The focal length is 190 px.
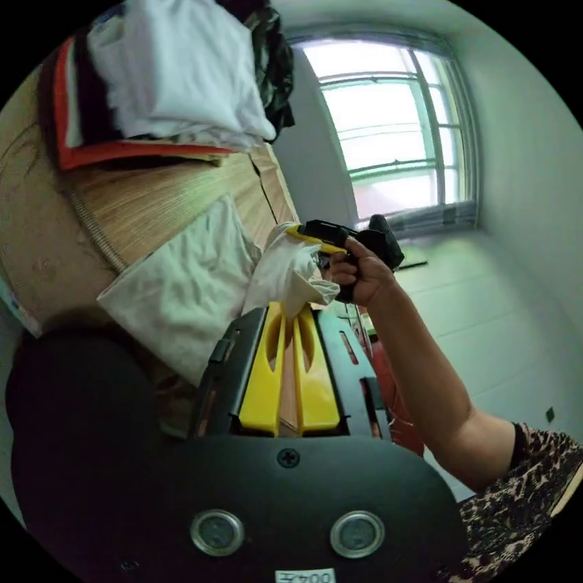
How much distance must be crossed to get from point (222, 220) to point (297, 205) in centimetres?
238.3

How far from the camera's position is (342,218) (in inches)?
105.85

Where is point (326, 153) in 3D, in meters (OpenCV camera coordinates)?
(0.451, -1.773, 2.117)

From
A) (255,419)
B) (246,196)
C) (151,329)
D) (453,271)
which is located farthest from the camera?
(453,271)

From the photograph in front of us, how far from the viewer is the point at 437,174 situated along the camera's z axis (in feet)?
6.951

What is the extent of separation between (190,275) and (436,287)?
2.451 metres

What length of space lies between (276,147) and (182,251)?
2.487 m

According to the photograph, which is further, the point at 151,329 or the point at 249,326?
the point at 151,329

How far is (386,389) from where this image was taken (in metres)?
1.228

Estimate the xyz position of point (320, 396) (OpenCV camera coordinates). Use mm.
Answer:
(11, 40, 66)

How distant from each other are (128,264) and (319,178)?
2.667 metres

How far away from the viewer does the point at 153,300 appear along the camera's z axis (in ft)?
0.596

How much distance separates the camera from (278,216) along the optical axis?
3.430 ft

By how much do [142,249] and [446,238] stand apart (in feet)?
11.643

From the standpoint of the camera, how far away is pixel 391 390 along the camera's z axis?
47.70 inches

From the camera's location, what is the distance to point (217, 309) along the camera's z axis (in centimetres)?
29.0

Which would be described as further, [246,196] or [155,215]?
[246,196]

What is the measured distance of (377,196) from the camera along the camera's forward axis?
2530mm

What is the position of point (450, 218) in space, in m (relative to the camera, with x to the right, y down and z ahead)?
(2.580, -1.249, 2.413)

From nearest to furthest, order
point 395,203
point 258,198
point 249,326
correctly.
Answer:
point 249,326 → point 258,198 → point 395,203

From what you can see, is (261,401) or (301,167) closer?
(261,401)

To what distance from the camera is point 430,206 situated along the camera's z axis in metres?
2.415

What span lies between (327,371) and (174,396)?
24.4cm
